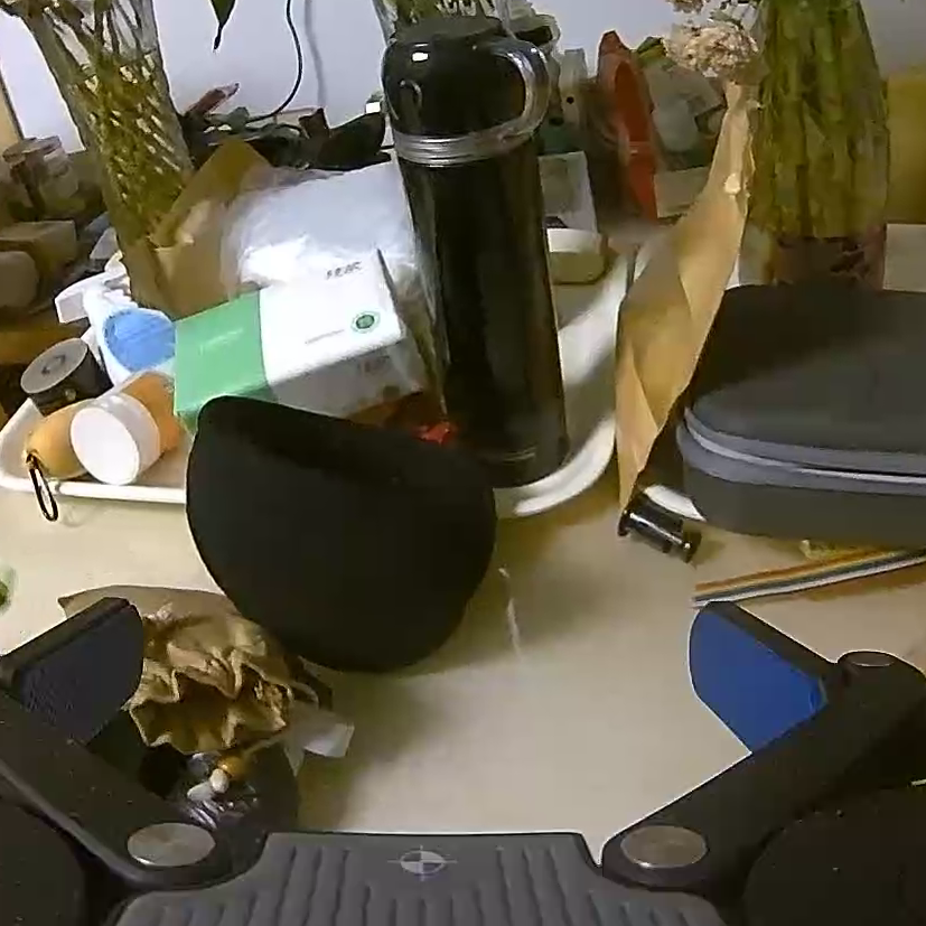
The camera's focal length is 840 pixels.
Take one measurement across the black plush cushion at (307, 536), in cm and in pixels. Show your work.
Actual size ≈ 13.4 cm
Endpoints: (187, 510), (483, 576)
Size in pixels = √((483 − 187)² + (576 − 510)²) = 303 px
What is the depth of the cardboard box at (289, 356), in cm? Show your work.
Actual size ≈ 13.3 cm
Endpoints: (175, 393), (403, 320)
Size in pixels = √((403 − 175)² + (393 − 320)²) = 239 px
Depth = focal length × actual size ÷ size in pixels = 840 × 13.3 ÷ 239 = 46.7 cm
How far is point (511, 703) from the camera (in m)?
0.36
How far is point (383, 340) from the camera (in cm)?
43.9
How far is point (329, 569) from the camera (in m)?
0.34
